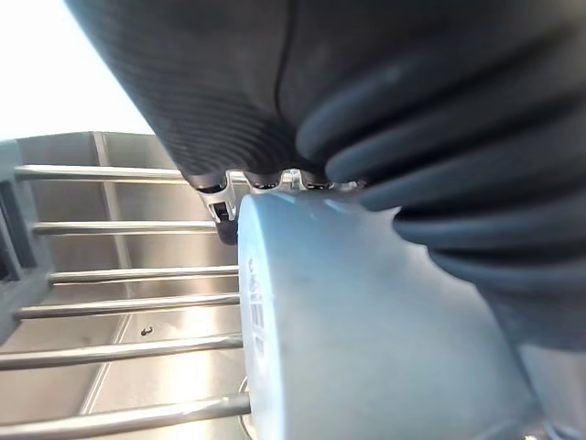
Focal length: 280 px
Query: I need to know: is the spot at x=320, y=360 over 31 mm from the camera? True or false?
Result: true
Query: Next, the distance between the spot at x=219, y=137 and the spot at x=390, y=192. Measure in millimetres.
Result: 48 mm
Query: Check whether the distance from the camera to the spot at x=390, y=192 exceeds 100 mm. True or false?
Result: false
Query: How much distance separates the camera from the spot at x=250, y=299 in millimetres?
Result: 93 mm
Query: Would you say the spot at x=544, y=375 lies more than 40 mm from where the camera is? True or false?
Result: true
